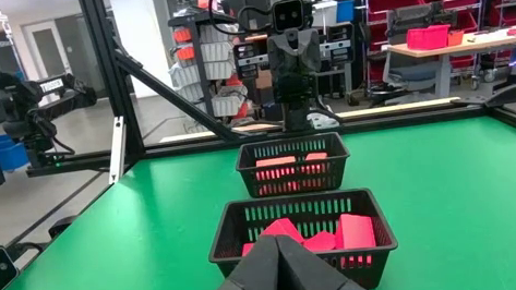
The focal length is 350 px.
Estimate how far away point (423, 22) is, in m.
2.570
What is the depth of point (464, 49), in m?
1.958
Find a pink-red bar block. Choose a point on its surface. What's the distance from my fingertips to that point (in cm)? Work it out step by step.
Where the fingertips would meet: at (272, 247), depth ≈ 10.9 cm
Pink-red bar block: at (355, 237), depth ≈ 30.5 cm
Ahead = object depth − fingertip depth = 30.5 − 10.9 = 19.6 cm
Right of the fingertips ≈ 9.1 cm
Down from the fingertips ≈ 2.4 cm
Straight-line distance = √(ahead² + right² + down²) = √(19.6² + 9.1² + 2.4²) = 21.7 cm
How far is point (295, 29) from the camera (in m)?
0.532
